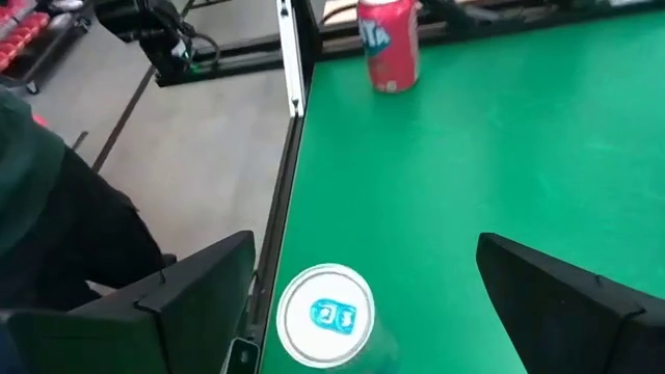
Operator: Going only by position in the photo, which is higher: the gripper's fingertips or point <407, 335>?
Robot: The gripper's fingertips
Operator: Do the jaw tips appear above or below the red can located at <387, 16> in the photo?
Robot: Below
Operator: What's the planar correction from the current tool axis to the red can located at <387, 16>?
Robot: 42 millimeters to the right, 101 millimeters up
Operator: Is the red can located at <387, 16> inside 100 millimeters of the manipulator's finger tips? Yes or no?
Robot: No
